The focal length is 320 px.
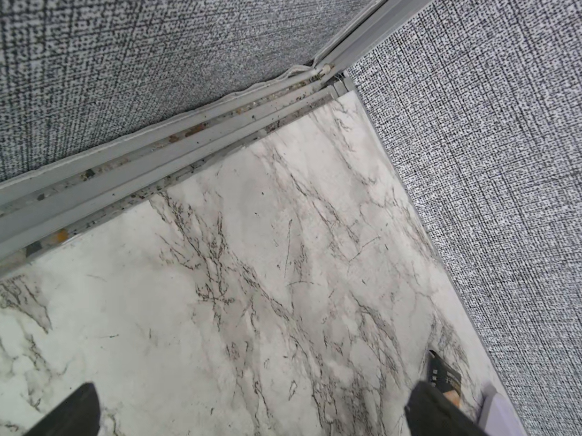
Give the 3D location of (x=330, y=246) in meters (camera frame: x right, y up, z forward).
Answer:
(0.043, -0.031, 0.374)

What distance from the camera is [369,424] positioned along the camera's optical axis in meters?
0.353

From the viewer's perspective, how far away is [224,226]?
11.05 inches

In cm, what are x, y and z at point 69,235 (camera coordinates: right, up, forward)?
(-15.2, -1.1, 19.7)

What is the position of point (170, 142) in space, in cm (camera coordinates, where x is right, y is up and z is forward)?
(-12.2, 7.1, 30.2)

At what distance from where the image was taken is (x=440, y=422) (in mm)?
86

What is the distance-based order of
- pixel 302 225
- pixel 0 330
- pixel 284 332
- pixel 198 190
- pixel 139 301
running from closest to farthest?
pixel 0 330
pixel 139 301
pixel 198 190
pixel 284 332
pixel 302 225

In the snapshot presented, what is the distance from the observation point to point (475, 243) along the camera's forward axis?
1.784 feet

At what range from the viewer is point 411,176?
543mm

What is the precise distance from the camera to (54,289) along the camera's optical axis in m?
0.183

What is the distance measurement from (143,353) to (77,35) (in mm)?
191

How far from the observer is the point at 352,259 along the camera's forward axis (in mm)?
395

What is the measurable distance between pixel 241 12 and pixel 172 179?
134 mm

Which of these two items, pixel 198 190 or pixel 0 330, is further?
pixel 198 190

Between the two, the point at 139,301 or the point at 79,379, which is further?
the point at 139,301

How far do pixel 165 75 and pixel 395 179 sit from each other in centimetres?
37.0

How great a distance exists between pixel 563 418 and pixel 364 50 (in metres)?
0.663

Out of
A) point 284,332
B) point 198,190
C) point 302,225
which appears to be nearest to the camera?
point 198,190

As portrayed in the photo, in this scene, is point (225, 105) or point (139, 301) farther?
point (225, 105)

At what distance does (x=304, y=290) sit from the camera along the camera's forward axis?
33.0cm

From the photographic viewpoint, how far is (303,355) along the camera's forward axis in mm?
312

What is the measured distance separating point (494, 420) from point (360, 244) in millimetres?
372

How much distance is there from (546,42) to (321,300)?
37.5 centimetres
